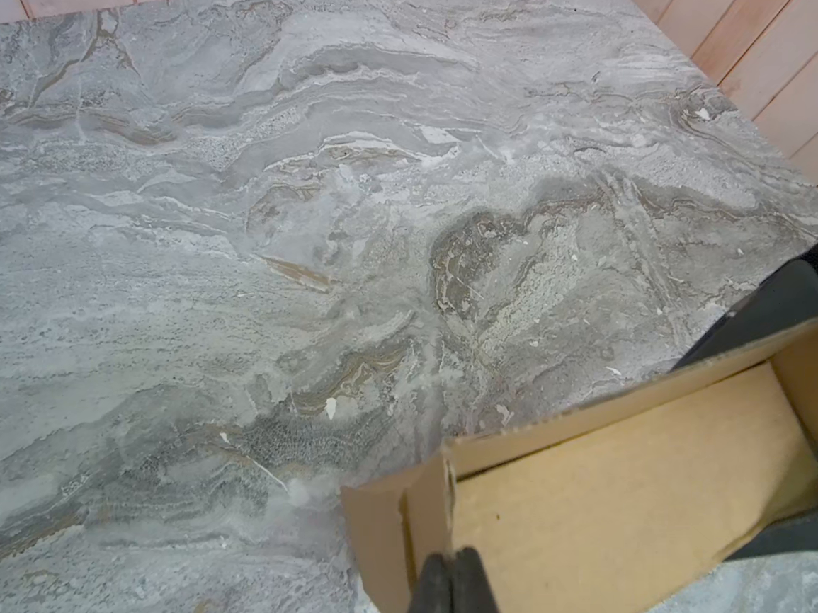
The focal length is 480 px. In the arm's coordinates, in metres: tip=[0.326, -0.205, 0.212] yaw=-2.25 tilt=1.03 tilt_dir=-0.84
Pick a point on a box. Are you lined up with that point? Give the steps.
Box: at (600, 502)
Spot straight below the gripper: (359, 595)
Offset right in the picture: about 0.050 m
Offset up in the picture: about 0.018 m
Picture right, in the arm's axes = (cos(yaw), sin(yaw)) = (cos(-2.25), sin(-2.25)) = (-0.628, -0.778)
Picture up, in the arm's axes = (-sin(yaw), cos(yaw)) = (0.778, -0.628)
Move = offset right * picture right + offset up * picture up = 0.050 * (-0.628, -0.778) + 0.018 * (0.778, -0.628) = (-0.017, -0.050) m
Target = tip + move = (0.326, -0.205) + (-0.017, -0.050) = (0.309, -0.255) m
Length of the move = sqrt((-0.017)^2 + (-0.050)^2) = 0.053 m
Lined up (within 0.02 m)? 0.053 >= 0.02, so no
